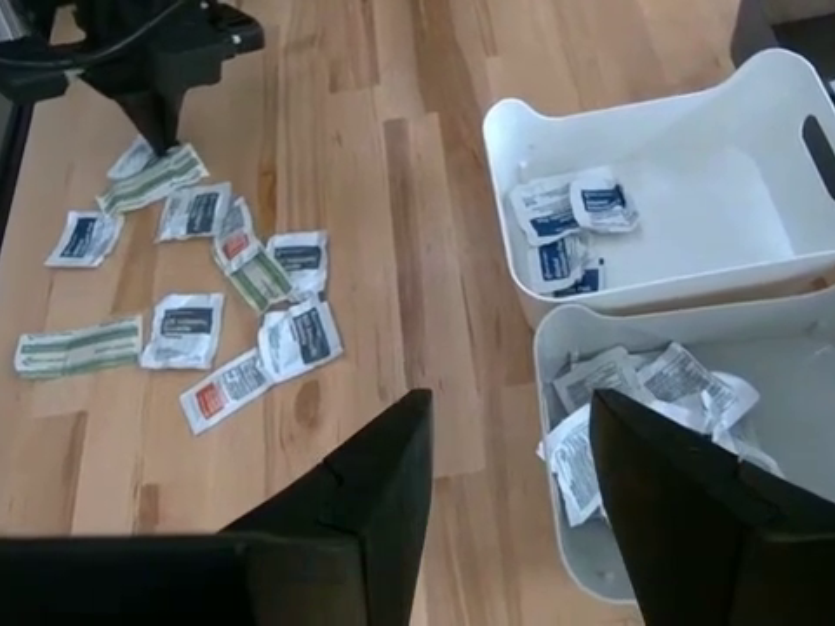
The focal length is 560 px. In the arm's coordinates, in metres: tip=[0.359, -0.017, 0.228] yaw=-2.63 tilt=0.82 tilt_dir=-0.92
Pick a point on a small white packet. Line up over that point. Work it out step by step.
Small white packet: pixel (183, 345)
Going straight down, the gripper lands at: (549, 523)
Offset right in the picture ≈ -0.242 m
Offset up in the picture ≈ 0.116 m
Picture right, in the arm's axes = (cos(yaw), sin(yaw)) = (cos(-2.63), sin(-2.63)) = (-0.872, -0.490)
Picture up, in the arm's axes = (-sin(yaw), cos(yaw)) = (0.490, -0.872)
Move = offset right × picture right + offset up × picture up = -0.242 × (-0.872, -0.490) + 0.116 × (0.490, -0.872) = (0.268, 0.017) m
Goal = tip + move = (0.359, -0.017) + (0.268, 0.017) = (0.627, 0.000) m
Distance to move = √(0.268² + 0.017²) = 0.269 m
Already lined up (within 0.02 m)? 0.269 ≥ 0.02, so no
